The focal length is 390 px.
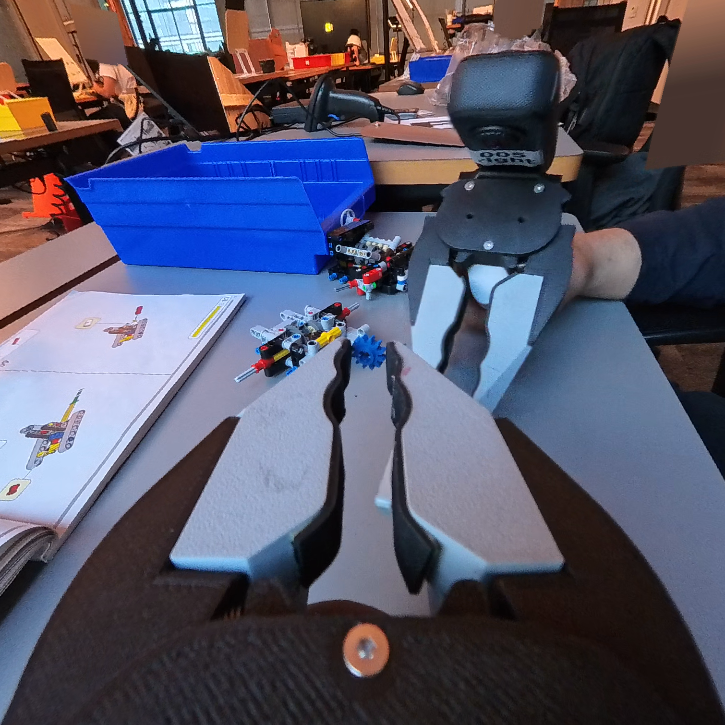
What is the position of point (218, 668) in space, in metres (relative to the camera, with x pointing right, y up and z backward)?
(-0.018, -0.038, -0.047)

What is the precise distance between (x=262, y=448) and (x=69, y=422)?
0.822 feet

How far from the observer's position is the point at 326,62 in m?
4.698

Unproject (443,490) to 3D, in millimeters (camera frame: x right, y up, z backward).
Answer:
(16, -25, -75)

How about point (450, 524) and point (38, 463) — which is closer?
point (450, 524)

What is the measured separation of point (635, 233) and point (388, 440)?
0.278 m

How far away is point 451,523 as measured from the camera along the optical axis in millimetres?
68

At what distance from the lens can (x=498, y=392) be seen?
222 millimetres

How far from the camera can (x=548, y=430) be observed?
0.232 m

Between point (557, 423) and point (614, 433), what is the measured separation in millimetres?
32

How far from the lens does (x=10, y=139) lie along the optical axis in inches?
59.34

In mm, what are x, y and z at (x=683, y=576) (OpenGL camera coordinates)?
(139, -93, -160)

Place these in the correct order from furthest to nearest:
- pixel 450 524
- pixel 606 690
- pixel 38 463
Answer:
pixel 38 463, pixel 450 524, pixel 606 690

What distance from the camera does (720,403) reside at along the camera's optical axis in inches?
14.28

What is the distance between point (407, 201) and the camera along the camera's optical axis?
0.607m

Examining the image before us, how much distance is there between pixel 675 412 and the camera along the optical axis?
0.234 meters

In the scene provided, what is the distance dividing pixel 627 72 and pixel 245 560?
1.152m

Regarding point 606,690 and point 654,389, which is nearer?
point 606,690

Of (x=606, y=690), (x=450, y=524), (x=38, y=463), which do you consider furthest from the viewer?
(x=38, y=463)

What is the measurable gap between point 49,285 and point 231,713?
57.0cm

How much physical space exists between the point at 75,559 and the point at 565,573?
0.227 m

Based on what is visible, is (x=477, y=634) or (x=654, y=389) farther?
(x=654, y=389)

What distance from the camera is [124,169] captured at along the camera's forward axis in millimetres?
505
